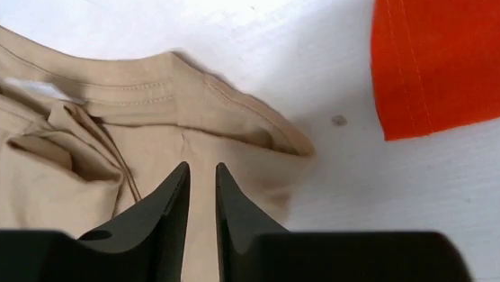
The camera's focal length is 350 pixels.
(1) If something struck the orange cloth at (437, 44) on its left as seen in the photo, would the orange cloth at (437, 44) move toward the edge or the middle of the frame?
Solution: the edge
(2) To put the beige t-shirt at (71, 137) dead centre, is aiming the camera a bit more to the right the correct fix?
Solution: no
